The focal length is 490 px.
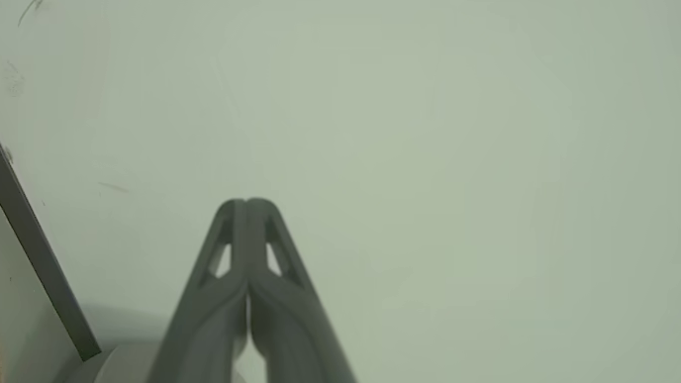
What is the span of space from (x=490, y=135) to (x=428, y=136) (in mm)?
70

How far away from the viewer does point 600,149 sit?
0.611 meters

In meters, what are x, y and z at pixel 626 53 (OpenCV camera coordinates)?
(0.298, -0.145, 0.544)

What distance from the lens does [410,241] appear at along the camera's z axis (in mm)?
689

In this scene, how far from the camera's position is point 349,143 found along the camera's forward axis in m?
0.602

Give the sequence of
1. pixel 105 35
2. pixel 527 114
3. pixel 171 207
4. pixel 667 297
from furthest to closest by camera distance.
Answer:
pixel 667 297
pixel 171 207
pixel 527 114
pixel 105 35

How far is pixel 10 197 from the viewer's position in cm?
62.9

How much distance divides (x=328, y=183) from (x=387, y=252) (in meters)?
0.139

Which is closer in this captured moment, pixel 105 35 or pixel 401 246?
pixel 105 35

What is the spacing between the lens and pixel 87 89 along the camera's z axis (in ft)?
1.786

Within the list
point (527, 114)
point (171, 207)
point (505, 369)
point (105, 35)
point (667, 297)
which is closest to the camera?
point (105, 35)

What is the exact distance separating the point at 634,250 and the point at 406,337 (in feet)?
1.088

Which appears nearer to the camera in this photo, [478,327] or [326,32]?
[326,32]

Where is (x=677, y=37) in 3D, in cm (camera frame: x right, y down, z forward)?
(34.5, -15.9, 53.4)

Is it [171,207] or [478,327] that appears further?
[478,327]

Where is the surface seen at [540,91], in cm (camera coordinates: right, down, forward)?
(21.9, -11.1, 56.7)

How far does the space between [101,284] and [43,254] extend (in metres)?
0.102

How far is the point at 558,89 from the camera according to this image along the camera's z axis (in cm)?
56.6

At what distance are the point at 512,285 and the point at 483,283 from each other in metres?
0.039

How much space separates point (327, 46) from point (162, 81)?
0.647 ft

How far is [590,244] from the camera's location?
693 mm

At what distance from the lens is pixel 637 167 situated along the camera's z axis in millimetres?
625

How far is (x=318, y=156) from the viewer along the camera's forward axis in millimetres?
610
